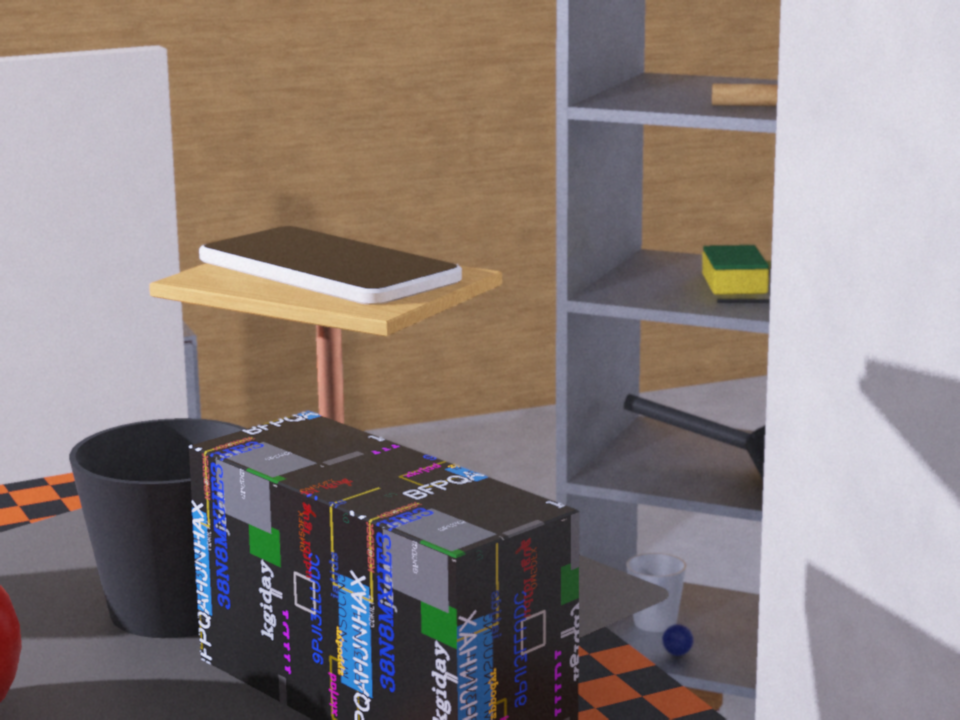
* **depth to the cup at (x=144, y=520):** 872 mm
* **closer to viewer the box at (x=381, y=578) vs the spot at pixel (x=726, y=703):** the box at (x=381, y=578)
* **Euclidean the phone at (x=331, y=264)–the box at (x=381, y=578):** 284 mm
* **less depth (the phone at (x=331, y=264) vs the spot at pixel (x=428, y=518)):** the spot at pixel (x=428, y=518)
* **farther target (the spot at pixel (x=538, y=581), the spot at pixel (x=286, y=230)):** the spot at pixel (x=286, y=230)
